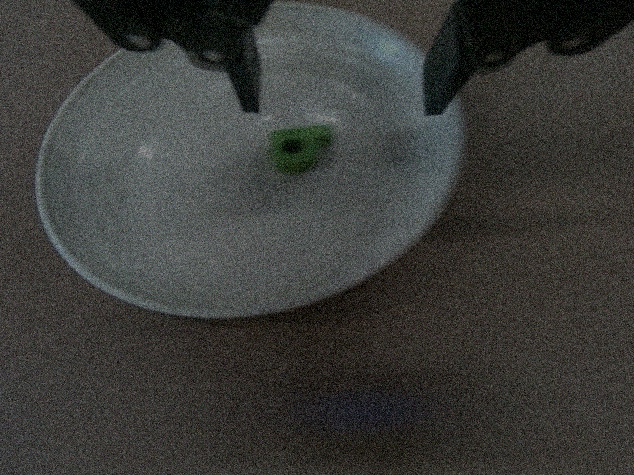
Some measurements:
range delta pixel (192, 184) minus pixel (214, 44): 8.4 centimeters
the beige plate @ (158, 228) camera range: 17.7 centimeters
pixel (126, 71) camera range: 21.4 centimeters
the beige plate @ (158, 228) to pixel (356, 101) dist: 12.5 centimeters
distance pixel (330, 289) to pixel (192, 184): 9.5 centimeters
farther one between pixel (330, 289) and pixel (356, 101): pixel (356, 101)
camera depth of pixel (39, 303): 16.6 centimeters
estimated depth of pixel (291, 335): 15.3 centimeters
